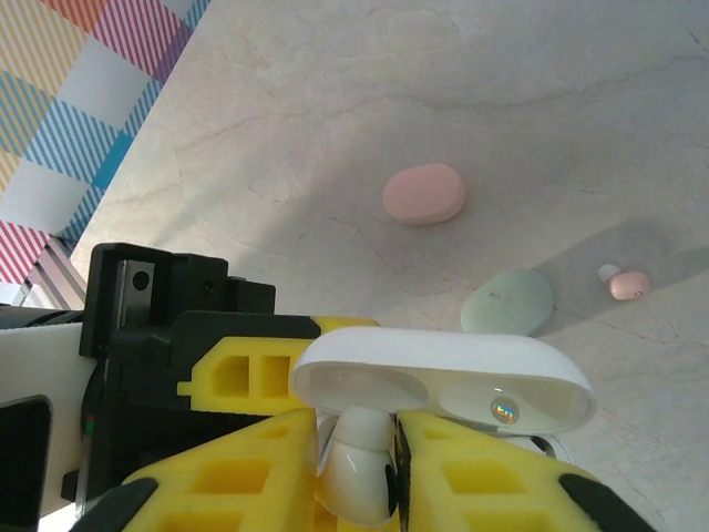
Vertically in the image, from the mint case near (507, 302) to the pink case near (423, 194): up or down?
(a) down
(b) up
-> b
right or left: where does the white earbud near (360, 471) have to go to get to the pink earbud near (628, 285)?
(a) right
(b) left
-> a
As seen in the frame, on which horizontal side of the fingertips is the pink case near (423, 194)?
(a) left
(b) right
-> b
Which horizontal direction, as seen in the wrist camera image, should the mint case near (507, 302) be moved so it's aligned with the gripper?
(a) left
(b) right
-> a
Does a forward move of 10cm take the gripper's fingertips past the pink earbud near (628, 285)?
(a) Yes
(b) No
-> b
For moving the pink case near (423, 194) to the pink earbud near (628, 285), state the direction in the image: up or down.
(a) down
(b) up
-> a
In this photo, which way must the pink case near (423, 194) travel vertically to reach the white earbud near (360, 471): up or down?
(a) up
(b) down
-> b
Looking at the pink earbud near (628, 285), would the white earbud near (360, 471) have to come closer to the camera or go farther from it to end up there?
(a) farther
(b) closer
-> a
